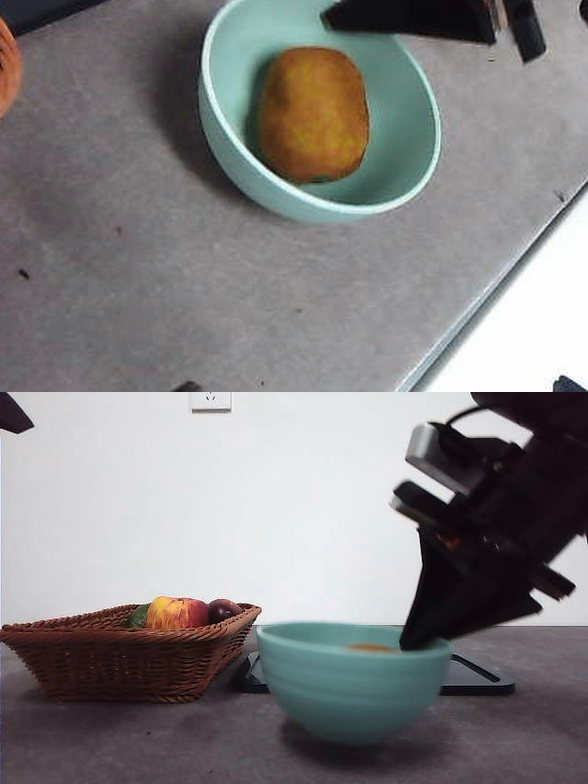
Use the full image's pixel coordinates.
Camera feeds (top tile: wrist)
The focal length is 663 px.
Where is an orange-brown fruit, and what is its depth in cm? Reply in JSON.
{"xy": [313, 111], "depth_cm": 31.7}
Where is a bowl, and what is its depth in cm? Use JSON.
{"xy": [398, 135], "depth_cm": 35.2}
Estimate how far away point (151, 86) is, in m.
0.338
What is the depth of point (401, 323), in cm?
35.5
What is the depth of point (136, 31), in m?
0.345
